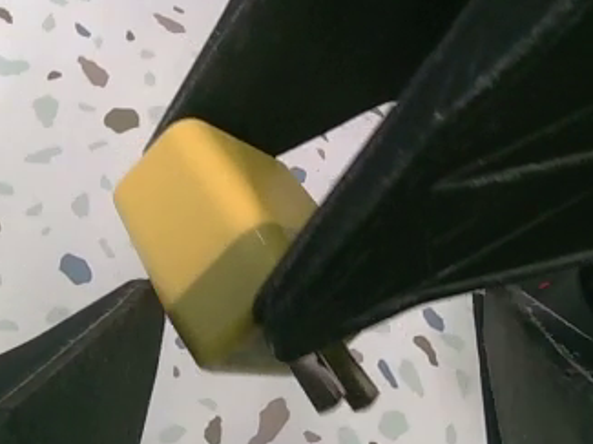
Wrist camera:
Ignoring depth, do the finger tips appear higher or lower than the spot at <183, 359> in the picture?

higher

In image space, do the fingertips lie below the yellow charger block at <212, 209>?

yes

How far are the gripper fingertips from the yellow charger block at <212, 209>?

about 3.3 cm

